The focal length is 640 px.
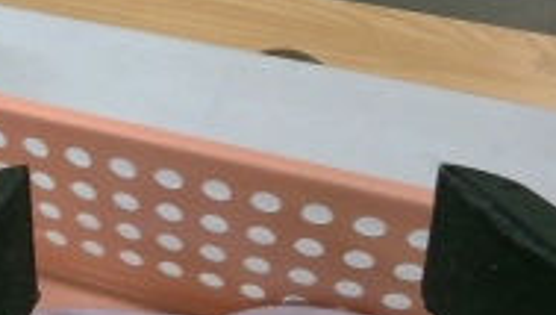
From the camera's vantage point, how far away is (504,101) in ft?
1.101

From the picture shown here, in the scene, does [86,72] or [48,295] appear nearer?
[48,295]

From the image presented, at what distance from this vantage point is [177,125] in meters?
0.305

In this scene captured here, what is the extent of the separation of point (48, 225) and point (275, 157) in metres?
0.093

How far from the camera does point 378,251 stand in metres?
0.192

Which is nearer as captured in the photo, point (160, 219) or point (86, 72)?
point (160, 219)

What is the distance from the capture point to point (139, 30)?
383 millimetres

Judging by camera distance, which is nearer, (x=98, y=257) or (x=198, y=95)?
(x=98, y=257)

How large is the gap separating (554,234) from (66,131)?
143 millimetres

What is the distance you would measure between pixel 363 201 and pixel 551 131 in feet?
0.584

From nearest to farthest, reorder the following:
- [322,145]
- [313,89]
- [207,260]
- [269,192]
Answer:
[269,192]
[207,260]
[322,145]
[313,89]

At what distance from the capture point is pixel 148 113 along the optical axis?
1.015 feet

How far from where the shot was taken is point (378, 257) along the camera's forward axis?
19.4 centimetres

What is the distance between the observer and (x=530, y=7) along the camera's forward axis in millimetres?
1482

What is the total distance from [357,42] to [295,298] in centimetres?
21.3

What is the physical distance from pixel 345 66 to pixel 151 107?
0.121 metres

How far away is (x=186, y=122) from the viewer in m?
0.307

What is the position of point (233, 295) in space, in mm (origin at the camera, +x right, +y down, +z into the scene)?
(-16, 48, 223)

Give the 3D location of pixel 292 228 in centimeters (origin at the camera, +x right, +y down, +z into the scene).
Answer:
(0.4, 2.1, 19.3)

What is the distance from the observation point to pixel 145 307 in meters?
0.234

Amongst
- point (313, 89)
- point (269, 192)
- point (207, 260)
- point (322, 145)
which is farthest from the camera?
point (313, 89)

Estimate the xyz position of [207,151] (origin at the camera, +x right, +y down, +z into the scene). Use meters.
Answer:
(-0.021, -0.002, 0.182)

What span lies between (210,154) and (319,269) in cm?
5.3
